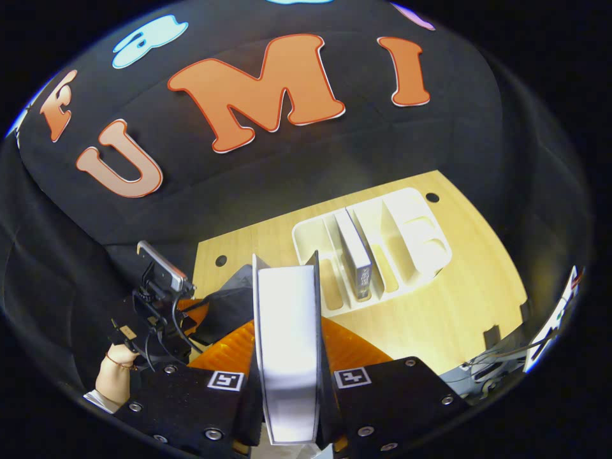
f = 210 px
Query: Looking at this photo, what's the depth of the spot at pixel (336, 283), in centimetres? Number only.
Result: 58.7
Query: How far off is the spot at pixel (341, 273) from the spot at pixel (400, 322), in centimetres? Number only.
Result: 24.6
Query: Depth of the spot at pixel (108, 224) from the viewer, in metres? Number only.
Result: 0.571
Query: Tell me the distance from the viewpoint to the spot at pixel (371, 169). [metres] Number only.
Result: 0.695
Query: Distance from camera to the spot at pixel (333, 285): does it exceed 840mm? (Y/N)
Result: N
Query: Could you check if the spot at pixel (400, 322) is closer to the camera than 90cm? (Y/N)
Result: Y
